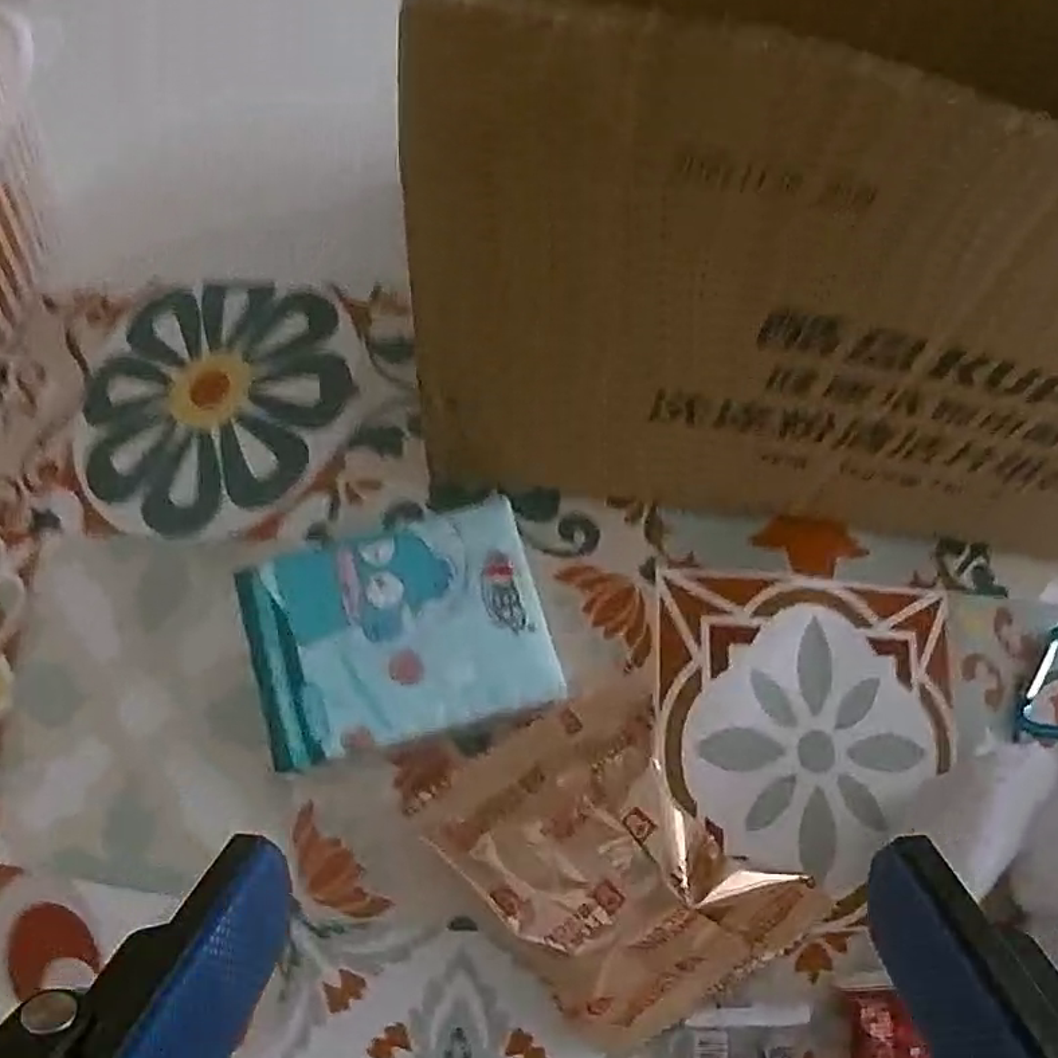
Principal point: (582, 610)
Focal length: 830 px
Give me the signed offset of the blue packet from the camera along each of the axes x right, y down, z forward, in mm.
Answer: (-42, 3, 190)
